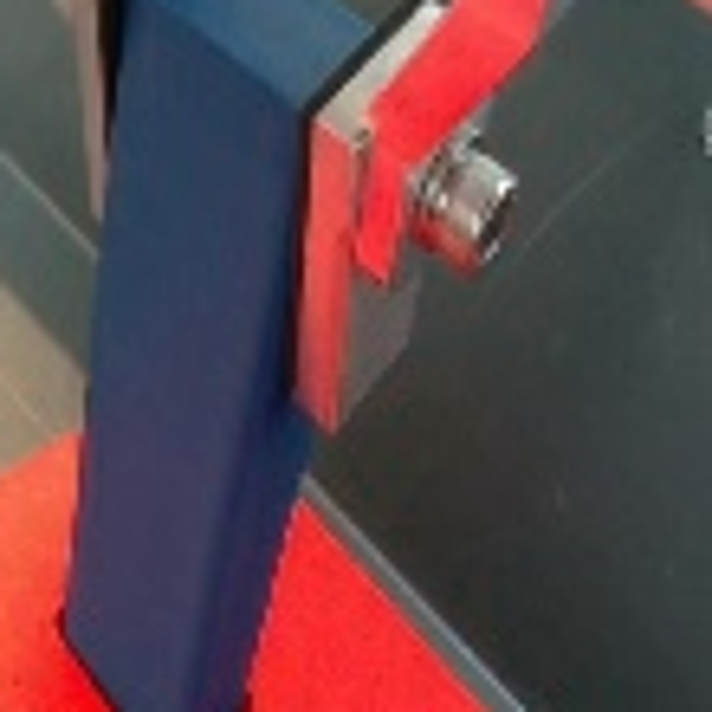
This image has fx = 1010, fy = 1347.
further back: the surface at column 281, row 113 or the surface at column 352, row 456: surface at column 352, row 456
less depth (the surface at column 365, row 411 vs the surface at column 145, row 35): surface at column 145, row 35
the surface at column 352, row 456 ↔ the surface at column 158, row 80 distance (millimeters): 170
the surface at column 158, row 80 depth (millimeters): 130
